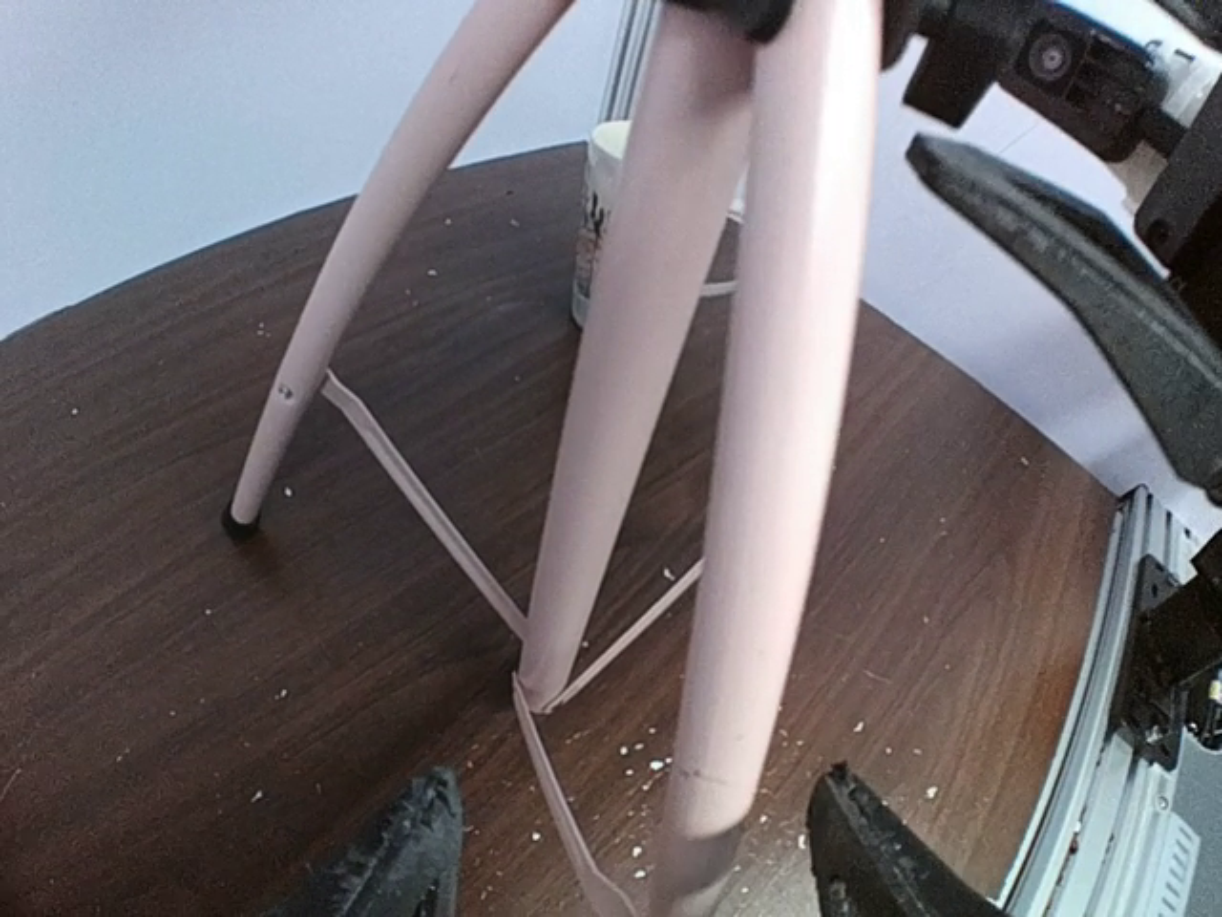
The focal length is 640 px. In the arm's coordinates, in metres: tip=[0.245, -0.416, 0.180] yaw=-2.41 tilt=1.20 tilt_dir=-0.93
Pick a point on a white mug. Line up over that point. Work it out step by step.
White mug: pixel (608, 138)
Going straight down, the gripper lands at: (634, 805)
Offset right in the image ≈ -0.014 m
Offset up in the image ≈ 0.378 m
Image right, in the arm's axes = (cos(yaw), sin(yaw)) = (cos(-2.41), sin(-2.41)) = (-0.744, -0.668)
Image up, in the arm's axes = (-sin(yaw), cos(yaw)) = (0.668, -0.744)
Move = offset right × image right + offset up × image up = -0.014 × (-0.744, -0.668) + 0.378 × (0.668, -0.744) = (0.263, -0.272) m
New position = tip + move = (0.245, -0.416) + (0.263, -0.272) = (0.508, -0.688) m
Distance to move = √(0.263² + (-0.272)²) = 0.378 m
Lined up before moving (within 0.02 m)? 0.378 ≥ 0.02, so no
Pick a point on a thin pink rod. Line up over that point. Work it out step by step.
Thin pink rod: pixel (816, 75)
Going straight down, the gripper lands at: (634, 805)
Offset right in the image ≈ -0.002 m
Offset up in the image ≈ 0.038 m
Image right, in the arm's axes = (cos(yaw), sin(yaw)) = (cos(-2.41), sin(-2.41)) = (-0.744, -0.668)
Image up, in the arm's axes = (-sin(yaw), cos(yaw)) = (0.668, -0.744)
Move = offset right × image right + offset up × image up = -0.002 × (-0.744, -0.668) + 0.038 × (0.668, -0.744) = (0.027, -0.027) m
New position = tip + move = (0.245, -0.416) + (0.027, -0.027) = (0.272, -0.443) m
Distance to move = √(0.027² + (-0.027)²) = 0.038 m
Lined up before moving (within 0.02 m)? 0.038 ≥ 0.02, so no
